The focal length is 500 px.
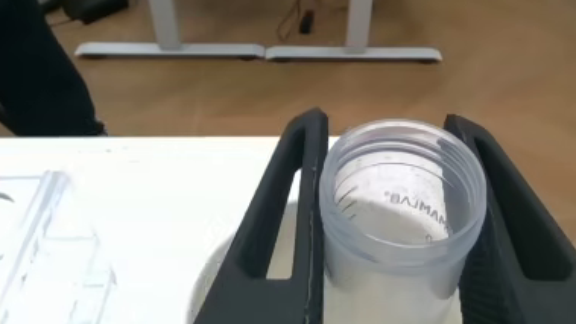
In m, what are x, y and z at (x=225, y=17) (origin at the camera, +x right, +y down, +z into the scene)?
(-0.221, -0.526, 1.825)

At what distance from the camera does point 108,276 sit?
20.9 cm

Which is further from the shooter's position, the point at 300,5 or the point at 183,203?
the point at 300,5

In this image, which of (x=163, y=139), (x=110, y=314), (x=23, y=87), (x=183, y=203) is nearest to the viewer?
(x=110, y=314)

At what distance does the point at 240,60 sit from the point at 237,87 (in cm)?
15.0

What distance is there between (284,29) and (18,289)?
1683 mm

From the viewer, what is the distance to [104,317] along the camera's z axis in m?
0.207

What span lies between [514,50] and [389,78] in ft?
1.652

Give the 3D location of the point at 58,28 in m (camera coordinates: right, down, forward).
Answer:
(-0.777, -0.459, 1.776)

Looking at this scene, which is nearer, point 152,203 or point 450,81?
point 152,203

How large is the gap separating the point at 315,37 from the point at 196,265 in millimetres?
1575

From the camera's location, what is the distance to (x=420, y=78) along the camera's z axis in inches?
60.88

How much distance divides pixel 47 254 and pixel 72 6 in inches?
72.41

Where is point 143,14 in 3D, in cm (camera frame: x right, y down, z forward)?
(-51.5, -53.4, 184.5)

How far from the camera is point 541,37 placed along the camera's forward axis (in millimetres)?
1724

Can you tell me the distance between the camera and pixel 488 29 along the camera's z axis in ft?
5.768

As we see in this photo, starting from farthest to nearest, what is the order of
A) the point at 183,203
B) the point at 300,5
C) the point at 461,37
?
the point at 300,5 > the point at 461,37 > the point at 183,203

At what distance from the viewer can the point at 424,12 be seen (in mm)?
1849

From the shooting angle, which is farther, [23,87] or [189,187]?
[23,87]

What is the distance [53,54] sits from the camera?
108.1cm

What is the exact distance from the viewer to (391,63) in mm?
1602

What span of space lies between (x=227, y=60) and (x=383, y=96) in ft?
1.708

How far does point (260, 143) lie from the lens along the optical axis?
0.296 metres
